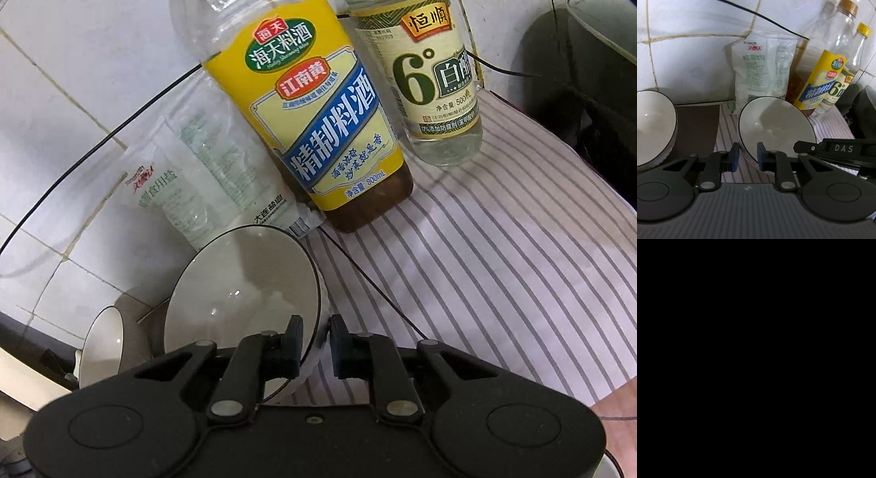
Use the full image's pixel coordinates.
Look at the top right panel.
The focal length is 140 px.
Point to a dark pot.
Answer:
[874, 110]

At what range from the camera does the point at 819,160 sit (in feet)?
0.288

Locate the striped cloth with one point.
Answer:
(831, 126)

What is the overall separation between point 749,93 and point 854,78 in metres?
0.401

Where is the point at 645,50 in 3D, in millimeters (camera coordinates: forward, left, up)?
(132, 158, 100)

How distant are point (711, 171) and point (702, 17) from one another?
0.180 m

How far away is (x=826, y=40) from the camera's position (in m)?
0.169

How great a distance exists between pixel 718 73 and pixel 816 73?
16.4 centimetres

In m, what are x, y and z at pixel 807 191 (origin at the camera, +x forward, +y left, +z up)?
(0.056, -0.025, -0.034)

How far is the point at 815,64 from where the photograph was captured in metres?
0.201

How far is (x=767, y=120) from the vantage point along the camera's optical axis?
0.218 metres

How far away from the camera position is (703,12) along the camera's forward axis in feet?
0.421

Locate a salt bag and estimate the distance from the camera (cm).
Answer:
[762,73], 20.4 cm

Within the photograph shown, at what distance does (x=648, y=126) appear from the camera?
0.533 ft

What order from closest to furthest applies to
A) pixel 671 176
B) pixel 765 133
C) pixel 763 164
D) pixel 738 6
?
1. pixel 671 176
2. pixel 763 164
3. pixel 738 6
4. pixel 765 133

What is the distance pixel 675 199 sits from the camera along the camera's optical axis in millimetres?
45

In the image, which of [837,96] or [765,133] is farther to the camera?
[837,96]

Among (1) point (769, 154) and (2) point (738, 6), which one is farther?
(2) point (738, 6)

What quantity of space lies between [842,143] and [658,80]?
0.270 meters

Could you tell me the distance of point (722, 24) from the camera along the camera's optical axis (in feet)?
0.502
